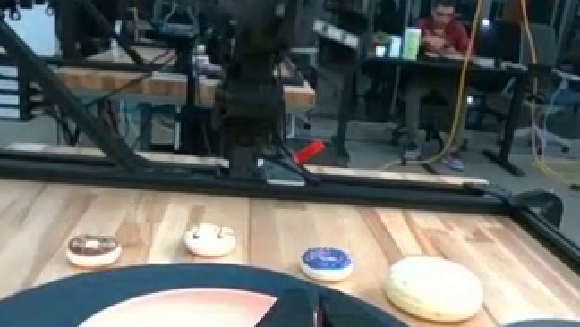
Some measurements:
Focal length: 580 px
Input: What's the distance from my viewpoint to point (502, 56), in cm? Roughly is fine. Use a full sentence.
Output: Point (502, 56) is at a depth of 401 cm.
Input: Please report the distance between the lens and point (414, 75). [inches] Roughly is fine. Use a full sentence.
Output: Point (414, 75) is at a depth of 155 in.
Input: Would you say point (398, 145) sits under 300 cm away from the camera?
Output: no
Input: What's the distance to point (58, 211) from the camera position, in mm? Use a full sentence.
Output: The camera is separated from point (58, 211) by 637 mm.
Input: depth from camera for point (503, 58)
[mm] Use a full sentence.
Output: In camera coordinates, point (503, 58) has a depth of 4016 mm.
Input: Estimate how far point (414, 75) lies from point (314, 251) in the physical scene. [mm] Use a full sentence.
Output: Going straight from point (314, 251) to point (414, 75) covers 3524 mm.
